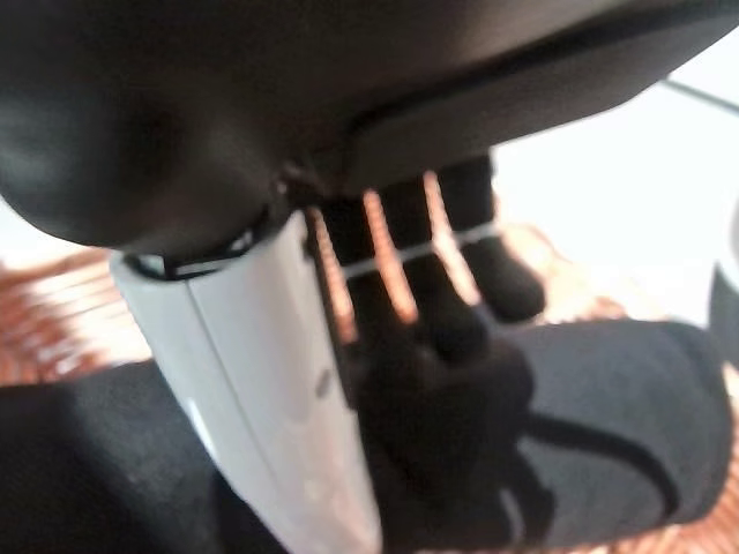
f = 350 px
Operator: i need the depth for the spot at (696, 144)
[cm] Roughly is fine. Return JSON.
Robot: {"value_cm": 43}
